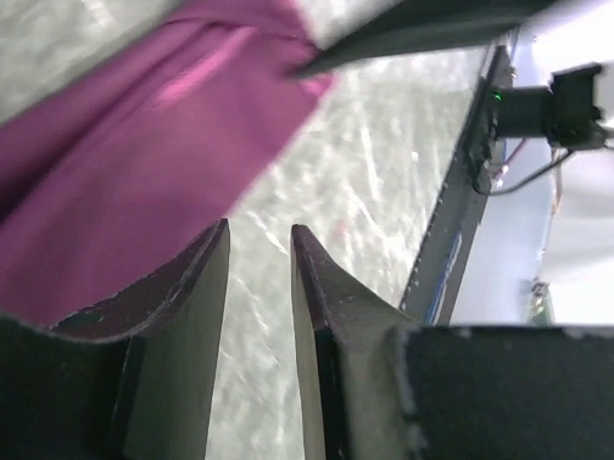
1. how far ahead along the gripper direction is the cloth @ 61,208
Around 1.2 centimetres to go.
2. The cloth @ 61,208, left of the hand or right of it?
Hmm, left.
